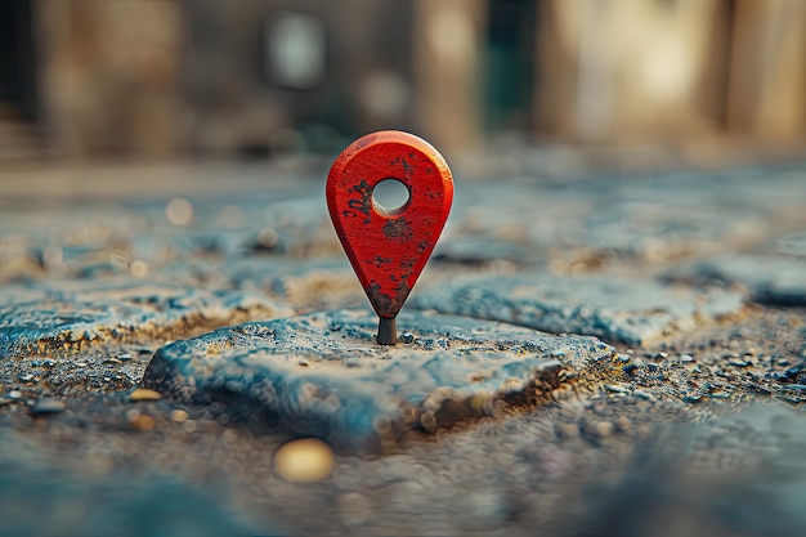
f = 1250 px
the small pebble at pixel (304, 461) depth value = 32cm
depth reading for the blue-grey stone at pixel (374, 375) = 36cm
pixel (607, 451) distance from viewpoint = 33cm
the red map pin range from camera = 38cm
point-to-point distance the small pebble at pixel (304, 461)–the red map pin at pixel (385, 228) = 9cm
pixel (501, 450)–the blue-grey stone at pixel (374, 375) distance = 5cm
